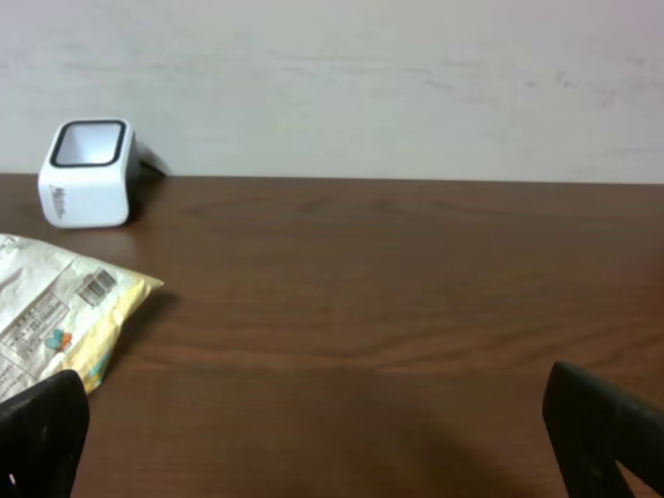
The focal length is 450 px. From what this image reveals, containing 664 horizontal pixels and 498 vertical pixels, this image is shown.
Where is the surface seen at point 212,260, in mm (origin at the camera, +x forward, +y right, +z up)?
(423, -114, -11)

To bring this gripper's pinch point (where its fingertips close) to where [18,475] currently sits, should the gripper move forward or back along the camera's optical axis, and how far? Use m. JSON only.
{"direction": "back", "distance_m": 0.026}

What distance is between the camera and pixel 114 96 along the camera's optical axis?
1.749 feet

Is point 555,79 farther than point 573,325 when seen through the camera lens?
Yes

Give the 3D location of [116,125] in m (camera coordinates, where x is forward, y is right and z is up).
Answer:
(0.492, -0.243, 0.140)

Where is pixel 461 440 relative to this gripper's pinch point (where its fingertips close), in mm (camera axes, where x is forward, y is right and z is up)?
(175, 81, -79)

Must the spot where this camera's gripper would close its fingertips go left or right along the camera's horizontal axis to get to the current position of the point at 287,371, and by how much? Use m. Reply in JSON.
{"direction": "left", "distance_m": 0.026}

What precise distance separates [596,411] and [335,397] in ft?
0.743

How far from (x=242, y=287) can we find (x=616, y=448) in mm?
337

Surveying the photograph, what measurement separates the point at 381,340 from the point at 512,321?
0.359 feet

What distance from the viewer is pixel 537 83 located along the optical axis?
539mm

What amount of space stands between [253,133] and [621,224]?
0.439 meters

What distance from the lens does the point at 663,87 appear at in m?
0.544

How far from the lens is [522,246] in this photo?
462 millimetres

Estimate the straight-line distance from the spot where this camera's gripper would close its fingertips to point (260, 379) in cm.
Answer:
21.9

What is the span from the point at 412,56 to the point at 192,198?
0.307m

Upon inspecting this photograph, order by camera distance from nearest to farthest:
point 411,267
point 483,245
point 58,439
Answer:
point 58,439, point 411,267, point 483,245

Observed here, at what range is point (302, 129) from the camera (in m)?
0.560

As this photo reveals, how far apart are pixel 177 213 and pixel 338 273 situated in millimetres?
210

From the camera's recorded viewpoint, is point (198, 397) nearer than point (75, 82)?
Yes

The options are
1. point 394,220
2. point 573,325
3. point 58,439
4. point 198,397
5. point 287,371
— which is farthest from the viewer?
point 394,220

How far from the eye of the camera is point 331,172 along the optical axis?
591 mm

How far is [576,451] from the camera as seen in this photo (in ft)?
0.290

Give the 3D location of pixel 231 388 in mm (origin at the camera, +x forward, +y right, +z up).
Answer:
(296, -67, -93)

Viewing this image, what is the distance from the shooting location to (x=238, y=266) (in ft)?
1.369

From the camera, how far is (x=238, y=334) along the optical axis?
1.111 ft

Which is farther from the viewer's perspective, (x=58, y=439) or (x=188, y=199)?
(x=188, y=199)
